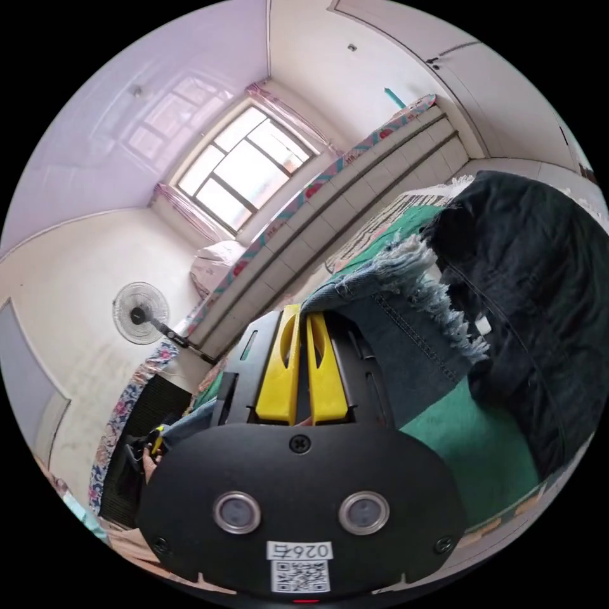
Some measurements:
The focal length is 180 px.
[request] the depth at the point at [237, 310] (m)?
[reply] 2.15 metres.
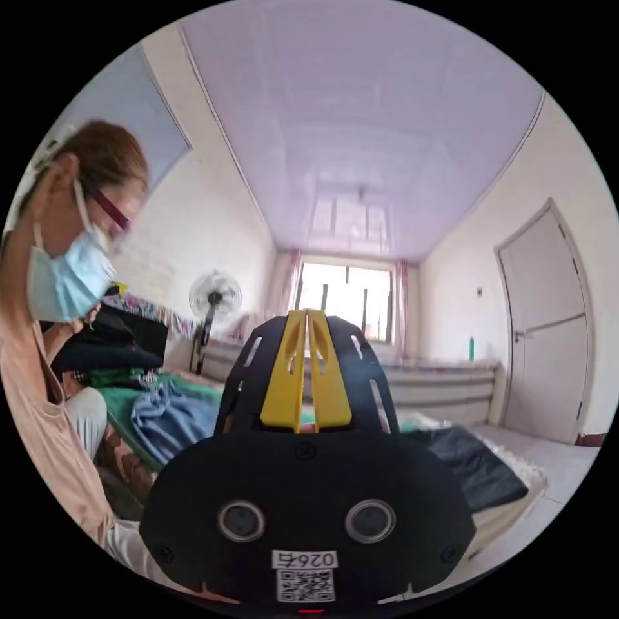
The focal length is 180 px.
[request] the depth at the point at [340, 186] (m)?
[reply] 3.33 metres.
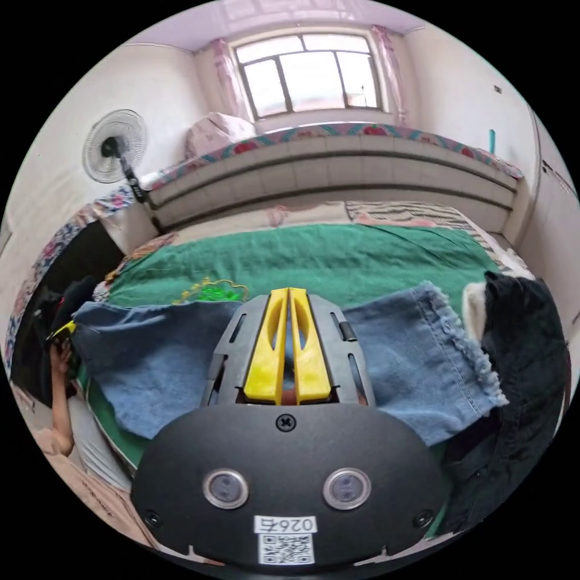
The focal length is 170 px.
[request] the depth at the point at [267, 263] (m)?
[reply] 0.63 metres.
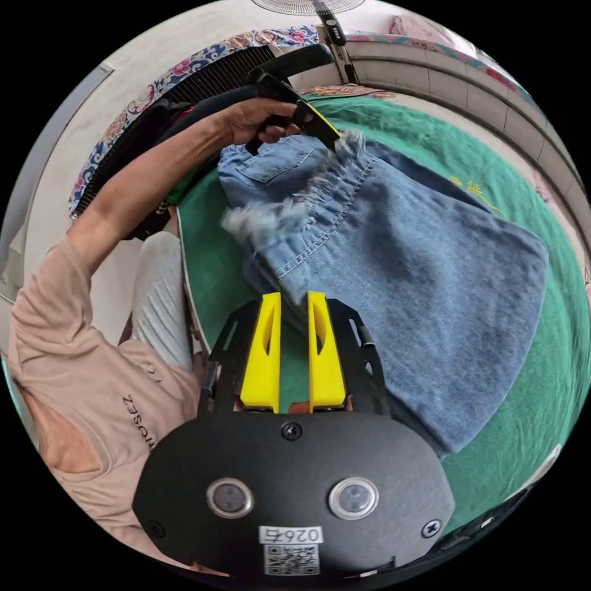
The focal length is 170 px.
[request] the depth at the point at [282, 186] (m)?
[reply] 0.37 metres.
